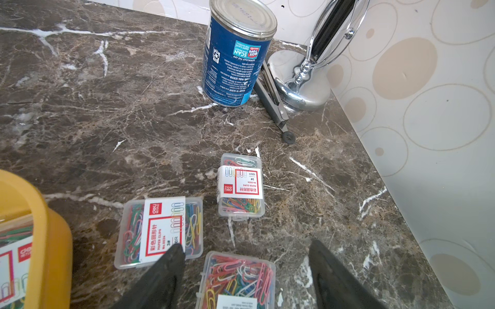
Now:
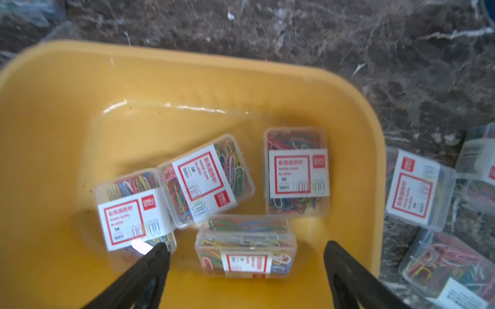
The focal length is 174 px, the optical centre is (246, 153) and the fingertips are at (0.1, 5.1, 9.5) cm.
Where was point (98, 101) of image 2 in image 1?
out of view
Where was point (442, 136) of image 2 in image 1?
[203, 174]
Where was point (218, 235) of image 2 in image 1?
out of view
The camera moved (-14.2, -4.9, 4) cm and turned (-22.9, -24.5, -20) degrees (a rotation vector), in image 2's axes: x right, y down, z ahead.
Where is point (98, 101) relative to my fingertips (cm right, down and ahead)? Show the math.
In image 1: out of view, so can't triangulate
Estimated depth ≈ 15.8 cm
Right of the camera ≈ -13.5 cm
Down from the camera ≈ -4.4 cm
Offset = (right, down, depth) - fingertips = (-13.5, -4.4, 15.8) - (0.1, 5.1, 9.5) = (-13.6, -9.5, 6.3) cm
Would the fingertips close on that exact spot? no
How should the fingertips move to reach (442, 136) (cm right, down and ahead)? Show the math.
In image 1: (203, 174)
Lens distortion: small
With the camera's turn undone = (203, 174) rotated by (22.9, 24.5, 20) degrees = (286, 100)
Shift in x = 286 - 442 = -156 px
Pixels from centre = 286 - 246 = 40 px
Depth = (focal length × move right - pixels from centre × move ahead) / shift = (174 × (-14.2) - 40 × 4) / (-156) = (-2470.8 - 160) / (-156) = -2630.8 / (-156) = 16.9 cm
Right of the camera ≈ 19.1 cm
Down from the camera ≈ -1.5 cm
Offset = (right, down, depth) - fingertips = (19.1, -1.5, 16.9) - (0.1, 5.1, 9.5) = (19.0, -6.6, 7.4) cm
Would the fingertips close on that exact spot? no
